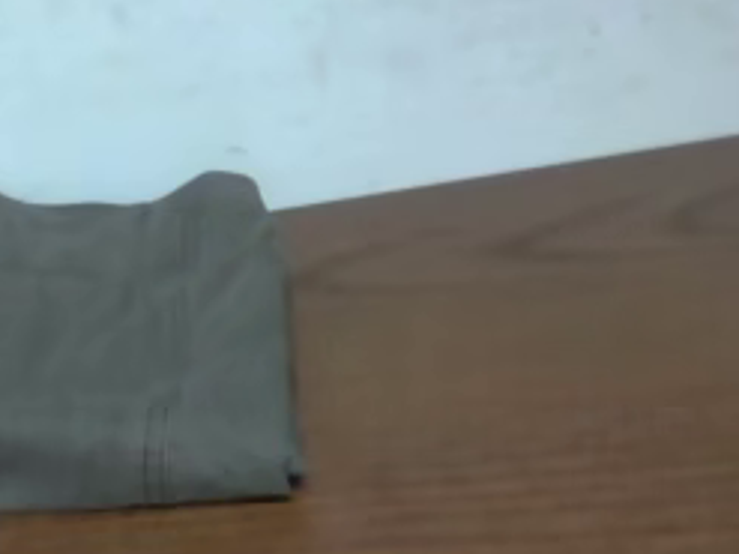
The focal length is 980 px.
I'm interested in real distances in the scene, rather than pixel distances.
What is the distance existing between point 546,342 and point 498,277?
6.6cm

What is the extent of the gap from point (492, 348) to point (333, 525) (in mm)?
136

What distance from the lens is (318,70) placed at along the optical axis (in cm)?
57.8

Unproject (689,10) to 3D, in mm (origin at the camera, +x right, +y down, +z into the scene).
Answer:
(176, -150, 614)

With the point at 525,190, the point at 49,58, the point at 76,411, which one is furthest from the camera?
the point at 525,190

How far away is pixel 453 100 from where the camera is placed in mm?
605

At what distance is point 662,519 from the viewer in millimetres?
354

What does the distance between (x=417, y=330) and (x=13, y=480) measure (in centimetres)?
20.4

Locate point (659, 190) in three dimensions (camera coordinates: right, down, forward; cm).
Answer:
(16.0, -4.7, 60.0)

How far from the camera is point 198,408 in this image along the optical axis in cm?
37.9

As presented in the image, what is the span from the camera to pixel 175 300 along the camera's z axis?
448mm

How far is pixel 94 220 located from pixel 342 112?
16.2 cm

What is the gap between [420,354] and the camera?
45.7cm

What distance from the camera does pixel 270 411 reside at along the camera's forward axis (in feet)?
1.241

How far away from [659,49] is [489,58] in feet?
0.331

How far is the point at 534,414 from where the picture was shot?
0.413 m

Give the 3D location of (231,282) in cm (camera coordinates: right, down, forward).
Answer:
(-6.5, 0.3, 45.3)

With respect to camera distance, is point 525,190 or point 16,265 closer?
point 16,265

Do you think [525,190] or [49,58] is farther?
[525,190]

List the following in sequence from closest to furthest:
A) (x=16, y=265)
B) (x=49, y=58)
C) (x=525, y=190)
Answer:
(x=16, y=265) < (x=49, y=58) < (x=525, y=190)

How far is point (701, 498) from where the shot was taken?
0.363 metres

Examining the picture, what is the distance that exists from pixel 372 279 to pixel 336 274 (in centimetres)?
2.2
